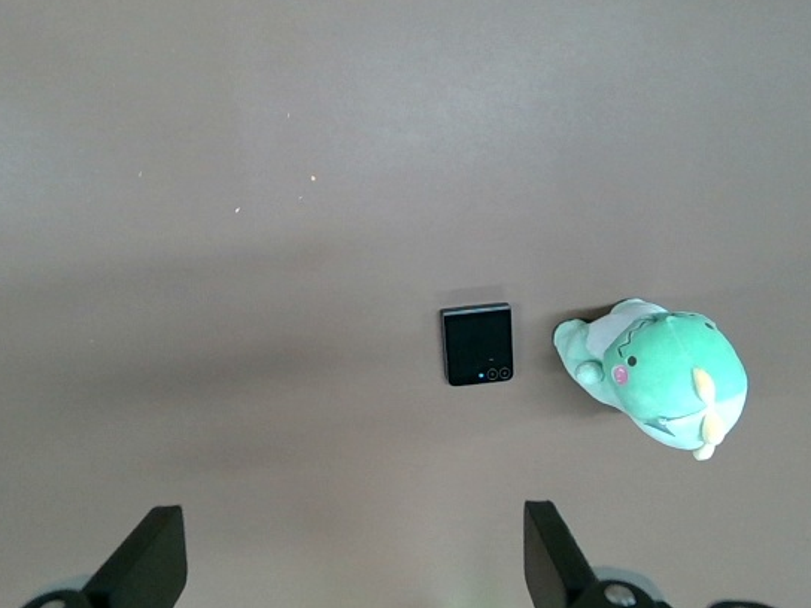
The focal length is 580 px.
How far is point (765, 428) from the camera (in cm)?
64.1
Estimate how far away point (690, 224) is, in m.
0.583
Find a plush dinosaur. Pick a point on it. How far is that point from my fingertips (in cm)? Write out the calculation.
Where the fingertips would meet: pixel (354, 514), depth: about 16.4 cm
Plush dinosaur: pixel (665, 368), depth: about 43.4 cm
Ahead = object depth - fingertip depth = 43.4 - 16.4 = 27.0 cm
Right of the fingertips: about 21.7 cm
Down from the fingertips: about -1.1 cm
Total distance = sqrt(ahead^2 + right^2 + down^2) = sqrt(27.0^2 + 21.7^2 + (-1.1)^2) = 34.7 cm
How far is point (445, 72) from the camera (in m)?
0.541
